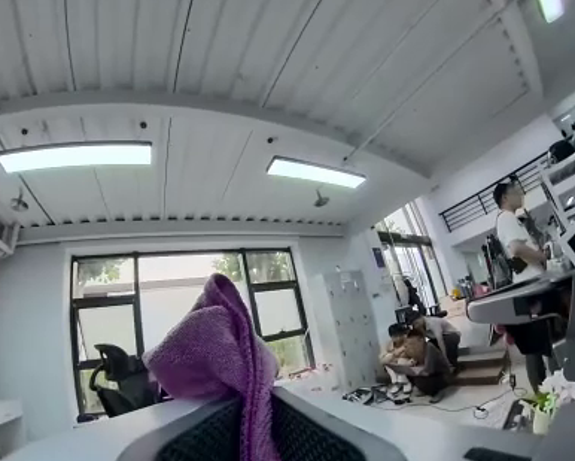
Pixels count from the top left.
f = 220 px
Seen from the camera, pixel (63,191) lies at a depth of 172.7 centimetres.
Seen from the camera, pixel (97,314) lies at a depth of 216.9 centimetres.
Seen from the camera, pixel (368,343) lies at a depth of 317.3 centimetres.
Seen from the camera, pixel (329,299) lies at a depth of 318.3 centimetres.
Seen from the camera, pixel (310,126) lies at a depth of 206.7 centimetres.
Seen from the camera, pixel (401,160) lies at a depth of 285.8 centimetres.
